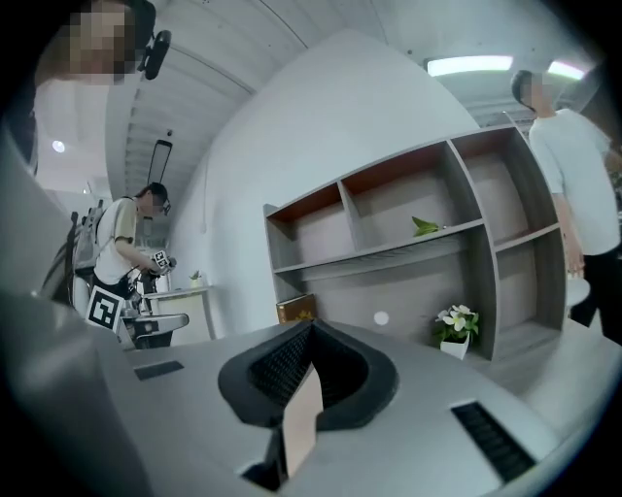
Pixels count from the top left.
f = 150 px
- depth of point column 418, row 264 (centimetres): 38.3
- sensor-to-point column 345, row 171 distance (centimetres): 52.3
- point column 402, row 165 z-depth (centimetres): 34.0
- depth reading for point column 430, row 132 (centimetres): 34.8
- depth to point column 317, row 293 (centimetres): 56.7
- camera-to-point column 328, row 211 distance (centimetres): 55.4
